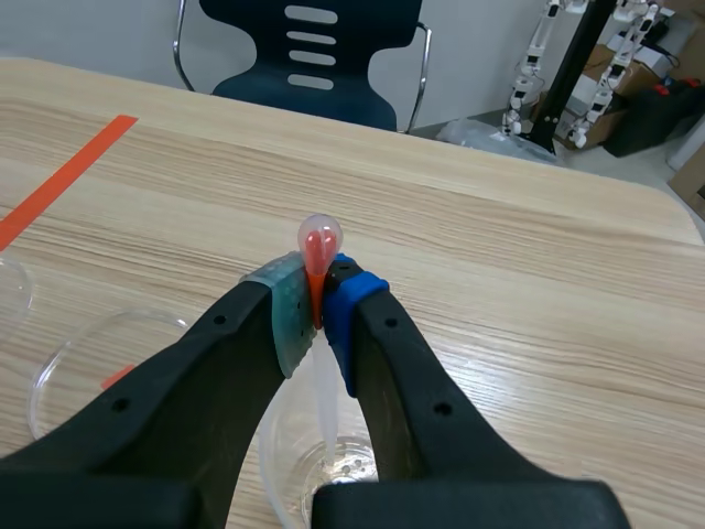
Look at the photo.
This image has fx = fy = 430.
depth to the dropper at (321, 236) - 11.5 cm
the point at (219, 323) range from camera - 8.8 cm
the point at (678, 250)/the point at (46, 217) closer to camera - the point at (46, 217)
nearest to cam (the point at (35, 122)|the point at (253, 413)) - the point at (253, 413)
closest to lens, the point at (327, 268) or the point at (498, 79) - the point at (327, 268)
